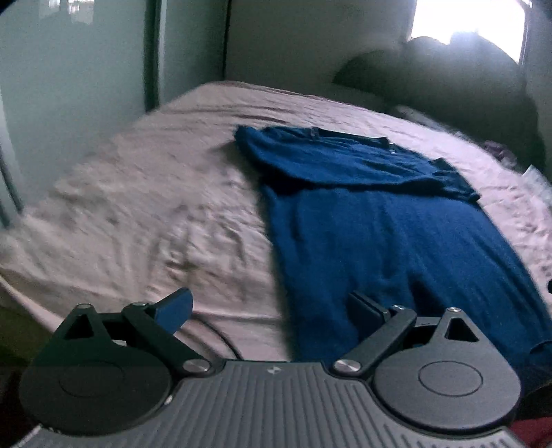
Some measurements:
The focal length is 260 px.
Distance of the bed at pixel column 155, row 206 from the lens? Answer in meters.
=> approximately 0.245 m
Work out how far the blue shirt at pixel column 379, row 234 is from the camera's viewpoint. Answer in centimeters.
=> approximately 24.7 cm
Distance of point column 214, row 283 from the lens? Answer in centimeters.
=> approximately 18.5 cm
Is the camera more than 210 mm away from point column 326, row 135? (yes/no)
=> yes
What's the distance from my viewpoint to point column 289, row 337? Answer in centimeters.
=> approximately 16.3 cm
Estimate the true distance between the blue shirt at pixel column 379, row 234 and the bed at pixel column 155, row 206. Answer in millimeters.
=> approximately 234 mm
